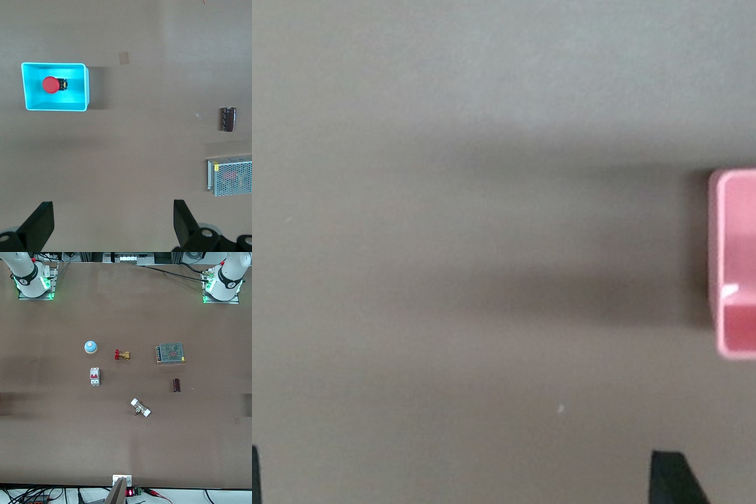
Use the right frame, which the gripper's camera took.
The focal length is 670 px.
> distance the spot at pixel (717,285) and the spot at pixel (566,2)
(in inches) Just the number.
7.9
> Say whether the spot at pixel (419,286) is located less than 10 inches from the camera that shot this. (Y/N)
N
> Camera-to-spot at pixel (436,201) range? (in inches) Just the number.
18.0
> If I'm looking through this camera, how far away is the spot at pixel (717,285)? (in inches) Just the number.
15.5
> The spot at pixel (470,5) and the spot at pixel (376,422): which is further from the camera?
spot at pixel (376,422)
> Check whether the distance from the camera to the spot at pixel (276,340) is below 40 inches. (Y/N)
Y
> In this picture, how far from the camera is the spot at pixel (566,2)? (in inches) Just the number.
16.4
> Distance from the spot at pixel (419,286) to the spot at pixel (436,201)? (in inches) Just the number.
2.5
